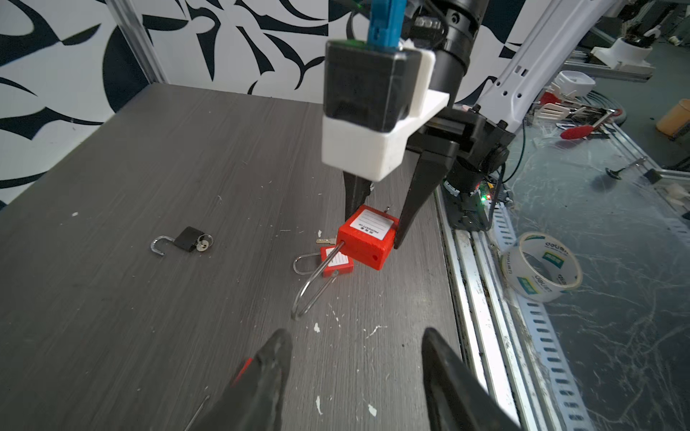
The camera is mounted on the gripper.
Question: To focus on the red padlock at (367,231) instead of the tape roll, should a photographer set the lens nearer or farther?
Answer: nearer

Question: From the camera's viewpoint, would 'go right of the tape roll' be a good hint for finding the red padlock?
Answer: no

Question: Which of the red padlock or the tape roll would a right-to-left scan of the image pass over first?
Answer: the tape roll

Question: Cutting a taut straight cable from the camera to each object, which object, the red padlock or the tape roll, gets the shorter cable?
Answer: the red padlock

